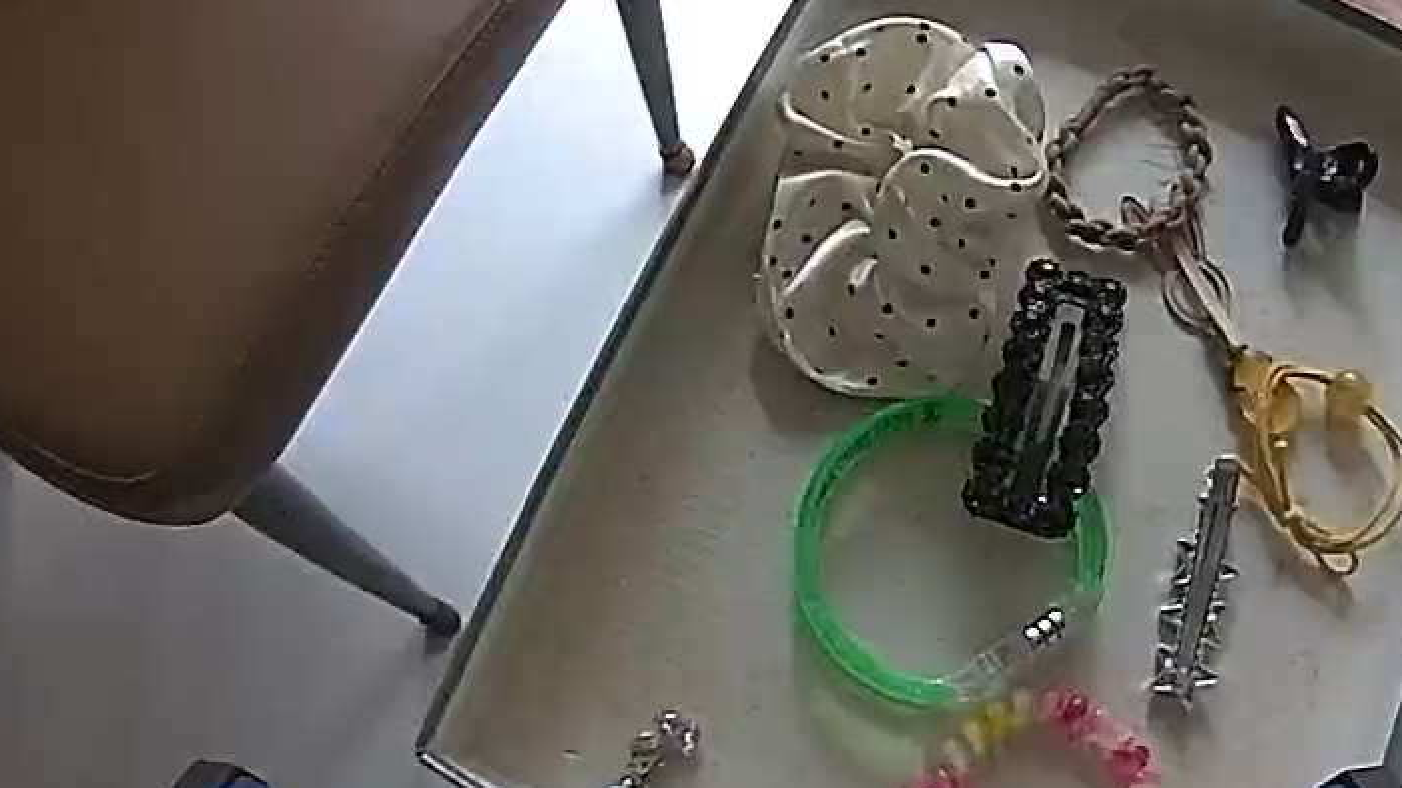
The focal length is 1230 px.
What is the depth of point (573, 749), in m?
0.292
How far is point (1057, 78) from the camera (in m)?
0.350
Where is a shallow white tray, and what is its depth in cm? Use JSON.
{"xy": [639, 585], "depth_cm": 30.5}
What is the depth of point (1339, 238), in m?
0.335
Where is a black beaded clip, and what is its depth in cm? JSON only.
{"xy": [1050, 403], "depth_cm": 29.9}
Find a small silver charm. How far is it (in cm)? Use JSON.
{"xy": [1193, 611], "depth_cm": 29.4}
